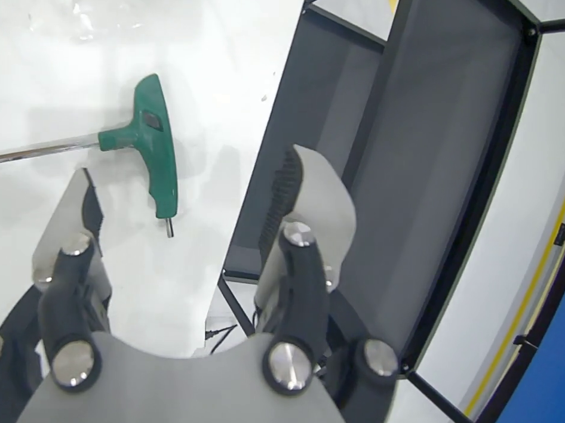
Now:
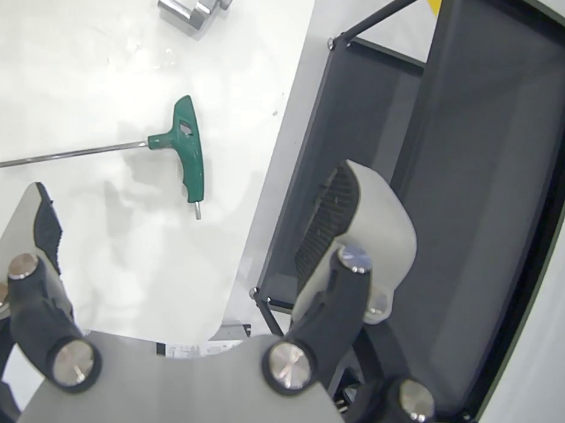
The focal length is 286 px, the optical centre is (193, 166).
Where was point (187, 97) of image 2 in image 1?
[153, 76]
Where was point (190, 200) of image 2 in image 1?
[160, 214]
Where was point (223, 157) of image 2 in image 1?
[201, 156]
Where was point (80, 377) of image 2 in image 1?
on the gripper
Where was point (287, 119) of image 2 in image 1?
hidden
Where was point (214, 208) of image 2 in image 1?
[190, 222]
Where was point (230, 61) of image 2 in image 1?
[210, 27]
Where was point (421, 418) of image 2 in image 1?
on the gripper
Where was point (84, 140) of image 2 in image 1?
[1, 139]
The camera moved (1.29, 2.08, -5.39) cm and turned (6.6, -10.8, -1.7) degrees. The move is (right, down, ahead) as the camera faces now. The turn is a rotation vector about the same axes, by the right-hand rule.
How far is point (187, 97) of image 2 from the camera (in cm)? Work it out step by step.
In image 1: (153, 76)
Lens distortion: small
Corrected for the turn = (153, 76) rotated by (-6.6, 10.8, 1.7) degrees = (210, 111)
Parallax in x = 210 - 187 = 23 px
Pixels from centre = 210 - 193 = 17 px
Depth = (focal length * move right - pixels from centre * move ahead) / parallax = (286 * 1.29 - 17 * (-5.39)) / 23 = (368.94 - (-91.63)) / 23 = 460.57 / 23 = 20.0 cm
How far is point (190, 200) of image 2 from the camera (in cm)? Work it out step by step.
In image 1: (160, 214)
Lens distortion: small
Corrected for the turn = (160, 214) rotated by (-6.6, 10.8, 1.7) degrees = (212, 248)
Parallax in y = 248 - 200 = 48 px
Pixels from centre = 248 - 166 = 82 px
Depth = (focal length * move down - pixels from centre * move ahead) / parallax = (286 * 2.08 - 82 * (-5.39)) / 48 = (594.88 - (-441.98)) / 48 = 1036.86 / 48 = 21.6 cm
